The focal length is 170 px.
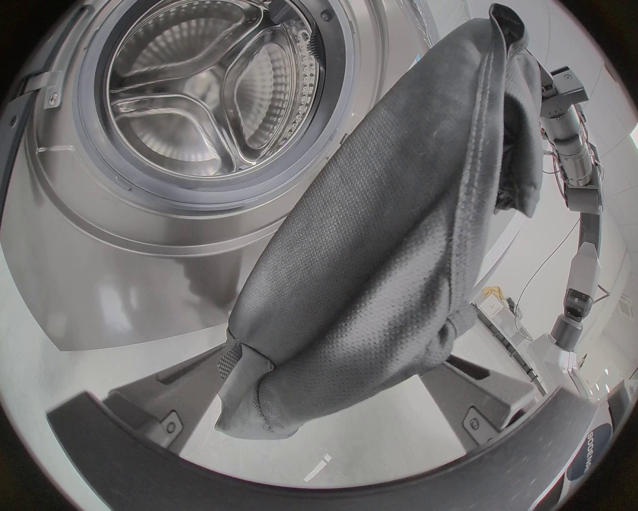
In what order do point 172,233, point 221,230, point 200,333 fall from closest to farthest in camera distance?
point 172,233 → point 221,230 → point 200,333

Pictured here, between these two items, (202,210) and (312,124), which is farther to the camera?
(312,124)

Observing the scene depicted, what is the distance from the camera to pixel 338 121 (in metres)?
0.224

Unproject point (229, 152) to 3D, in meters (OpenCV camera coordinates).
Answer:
(-0.248, -0.285, 0.401)

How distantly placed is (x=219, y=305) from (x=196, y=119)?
0.438 m

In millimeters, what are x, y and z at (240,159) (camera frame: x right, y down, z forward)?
(-227, -278, 433)

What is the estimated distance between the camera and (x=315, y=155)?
248mm

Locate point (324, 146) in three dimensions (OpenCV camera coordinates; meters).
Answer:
(0.009, -0.171, 0.244)

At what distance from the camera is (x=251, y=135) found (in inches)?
16.17

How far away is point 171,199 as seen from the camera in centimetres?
15.6

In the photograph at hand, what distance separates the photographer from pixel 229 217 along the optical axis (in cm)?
22.4

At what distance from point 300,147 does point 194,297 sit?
1.048ft

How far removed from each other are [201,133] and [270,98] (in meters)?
0.206

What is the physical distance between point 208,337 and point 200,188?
33.0cm

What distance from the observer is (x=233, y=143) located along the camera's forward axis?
39.0 cm

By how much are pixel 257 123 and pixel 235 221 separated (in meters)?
0.362

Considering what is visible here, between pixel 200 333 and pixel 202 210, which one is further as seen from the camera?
pixel 200 333

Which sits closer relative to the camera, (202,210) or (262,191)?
(202,210)

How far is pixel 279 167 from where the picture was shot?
0.259 meters

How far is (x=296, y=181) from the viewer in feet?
0.857

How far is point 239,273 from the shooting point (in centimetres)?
30.4

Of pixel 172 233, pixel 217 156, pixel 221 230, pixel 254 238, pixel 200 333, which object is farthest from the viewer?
pixel 217 156

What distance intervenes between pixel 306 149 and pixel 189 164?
0.324 metres
